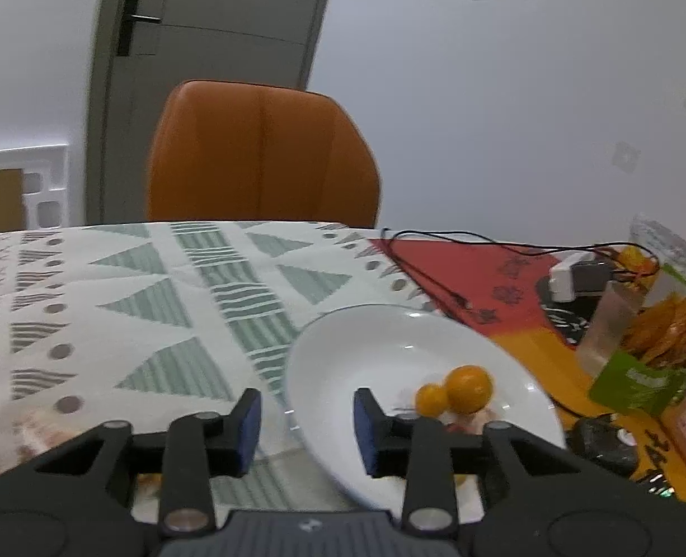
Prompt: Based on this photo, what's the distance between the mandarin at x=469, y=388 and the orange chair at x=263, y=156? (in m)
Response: 0.592 m

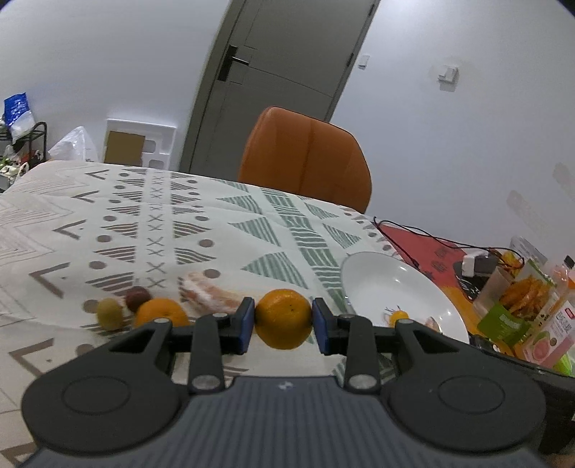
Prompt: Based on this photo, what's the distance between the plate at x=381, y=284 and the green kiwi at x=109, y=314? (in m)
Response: 0.325 m

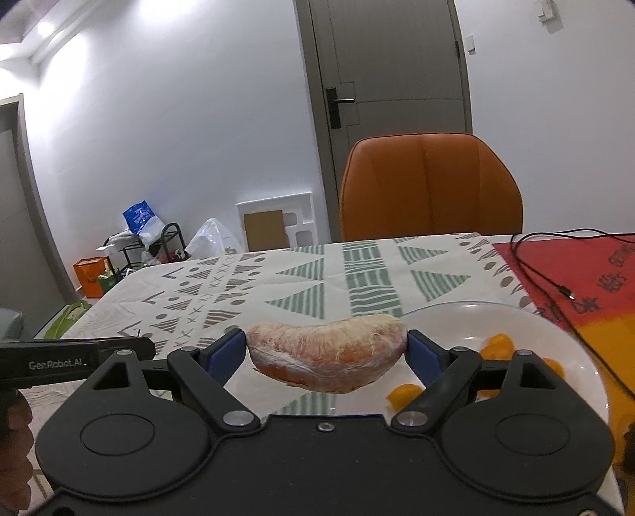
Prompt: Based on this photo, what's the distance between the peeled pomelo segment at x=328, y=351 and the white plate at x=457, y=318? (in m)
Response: 0.173 m

